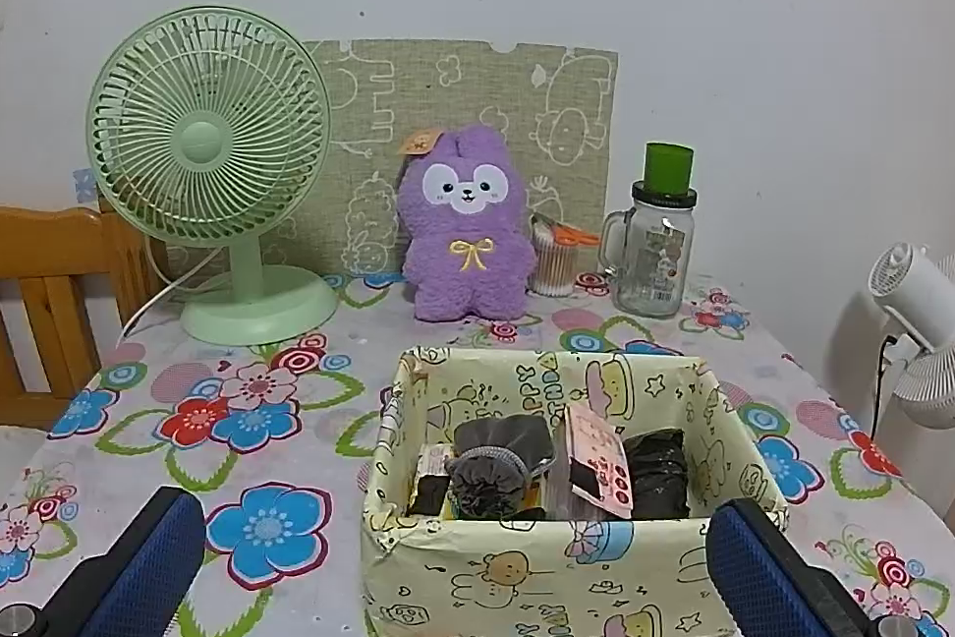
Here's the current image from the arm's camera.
From the camera's view, which side of the green desk fan located at x=208, y=114 should I push, left or right, to slide it away from the purple plush toy located at x=459, y=199? Answer: right
To make the centring error on the green desk fan located at x=208, y=114 worse, should the camera be rotated left or right? Answer: right
